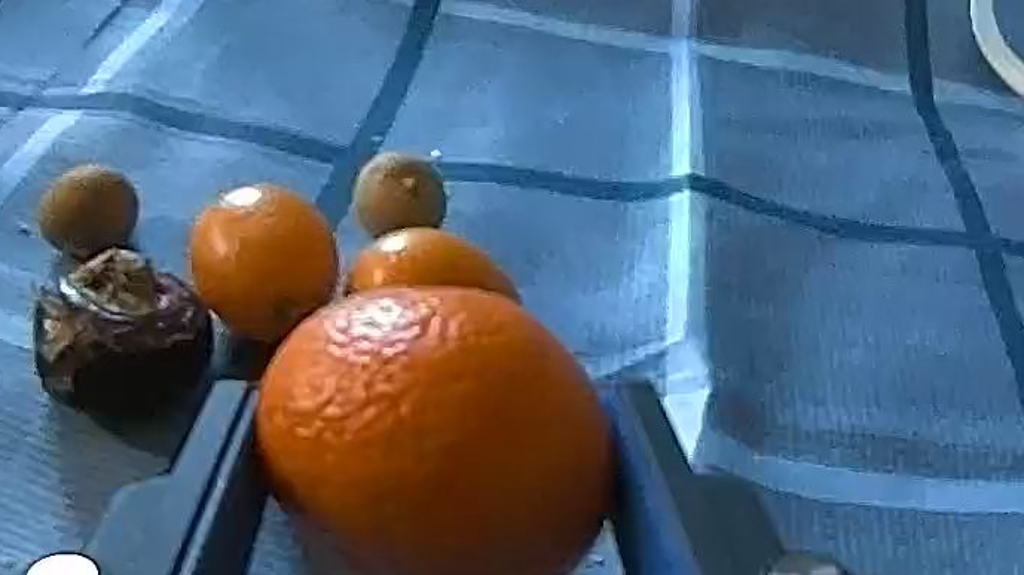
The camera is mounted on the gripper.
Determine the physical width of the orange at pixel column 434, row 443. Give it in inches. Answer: 1.7 inches
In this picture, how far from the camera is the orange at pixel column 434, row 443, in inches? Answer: 3.8 inches
